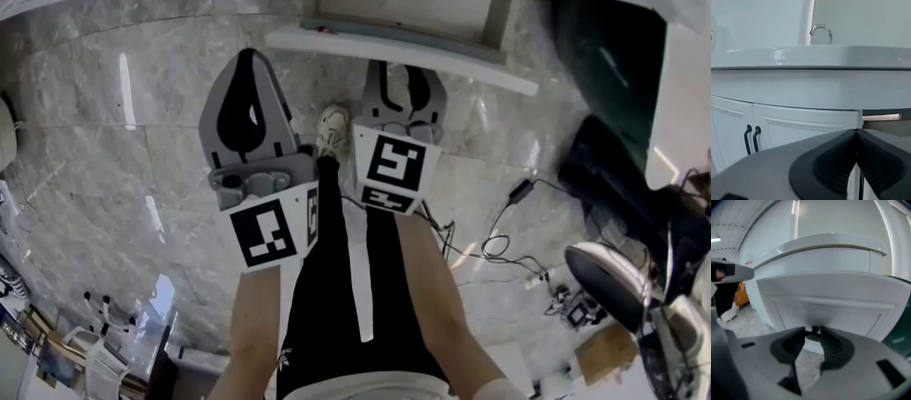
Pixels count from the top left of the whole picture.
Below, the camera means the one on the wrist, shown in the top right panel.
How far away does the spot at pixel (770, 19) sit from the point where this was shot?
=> 0.83 meters.
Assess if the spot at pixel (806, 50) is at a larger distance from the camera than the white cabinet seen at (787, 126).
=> No.
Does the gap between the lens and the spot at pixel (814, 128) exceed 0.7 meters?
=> No.
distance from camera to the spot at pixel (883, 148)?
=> 0.07 meters.
